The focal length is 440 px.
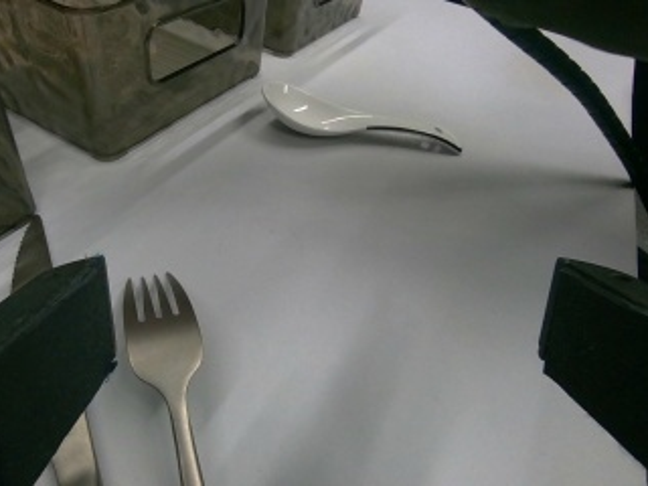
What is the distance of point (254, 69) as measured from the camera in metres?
0.311

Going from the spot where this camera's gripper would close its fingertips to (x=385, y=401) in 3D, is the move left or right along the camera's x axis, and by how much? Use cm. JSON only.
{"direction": "right", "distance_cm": 2.3}

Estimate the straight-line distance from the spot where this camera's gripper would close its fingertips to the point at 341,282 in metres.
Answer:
0.089

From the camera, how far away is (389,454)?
0.153 meters

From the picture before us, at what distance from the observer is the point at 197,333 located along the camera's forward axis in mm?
147

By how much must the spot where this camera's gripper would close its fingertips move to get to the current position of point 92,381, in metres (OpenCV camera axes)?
(-0.042, 0.018, -0.038)

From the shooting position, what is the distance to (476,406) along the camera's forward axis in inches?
6.82

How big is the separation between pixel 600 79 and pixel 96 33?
44.4 cm

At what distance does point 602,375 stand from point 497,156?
0.255 metres

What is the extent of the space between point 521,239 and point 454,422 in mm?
124

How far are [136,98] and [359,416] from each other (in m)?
0.184

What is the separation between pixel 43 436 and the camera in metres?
0.062

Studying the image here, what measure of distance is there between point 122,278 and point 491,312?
0.541 feet

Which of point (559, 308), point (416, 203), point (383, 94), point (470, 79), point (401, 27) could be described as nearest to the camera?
point (559, 308)

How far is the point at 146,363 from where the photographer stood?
5.38 inches

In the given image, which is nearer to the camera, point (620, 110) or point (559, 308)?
point (559, 308)

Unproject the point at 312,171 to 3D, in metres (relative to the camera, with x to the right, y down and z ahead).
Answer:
(-0.007, -0.042, 0.256)

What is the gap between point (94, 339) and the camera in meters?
0.075

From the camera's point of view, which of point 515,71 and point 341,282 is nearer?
point 341,282

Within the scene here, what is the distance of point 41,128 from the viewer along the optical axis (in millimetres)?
232

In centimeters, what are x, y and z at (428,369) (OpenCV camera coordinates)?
(4.1, 5.1, 18.0)

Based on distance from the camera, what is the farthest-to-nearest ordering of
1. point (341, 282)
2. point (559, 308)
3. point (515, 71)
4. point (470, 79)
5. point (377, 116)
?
point (515, 71)
point (470, 79)
point (377, 116)
point (341, 282)
point (559, 308)

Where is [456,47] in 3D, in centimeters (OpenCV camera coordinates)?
(12.8, -19.0, 43.7)

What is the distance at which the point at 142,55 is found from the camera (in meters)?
0.207

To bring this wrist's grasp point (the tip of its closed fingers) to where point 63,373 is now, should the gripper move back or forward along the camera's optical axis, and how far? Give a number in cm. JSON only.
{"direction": "back", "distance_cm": 4.7}

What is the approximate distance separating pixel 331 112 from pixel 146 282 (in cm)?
16.5

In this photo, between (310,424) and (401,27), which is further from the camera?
(401,27)
